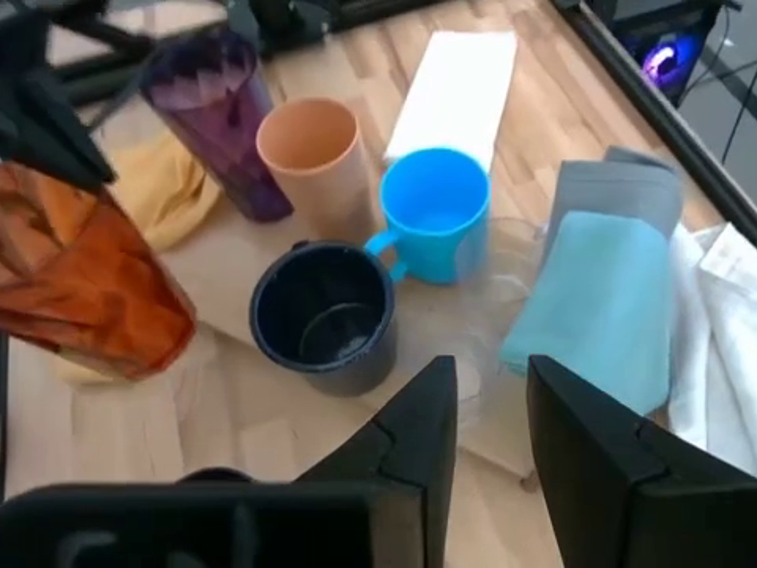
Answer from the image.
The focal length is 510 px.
**If my eyes are on the blue mug and I'm where the camera is, should I glance right or left to spot the purple cup seen at 213,134?**
left

**Would shifting the purple cup seen at 213,134 a little to the left in the picture bring it closer to the blue mug there?**
no

**Suppose a haze effect is added that grows stronger toward the bottom of the picture; which of the purple cup seen at 213,134 or the black cup seen at 322,298 looks hazier?**
the black cup

**Would the black cup seen at 322,298 have a bigger row number than the blue mug in an image array where row 0 is the top?**
yes

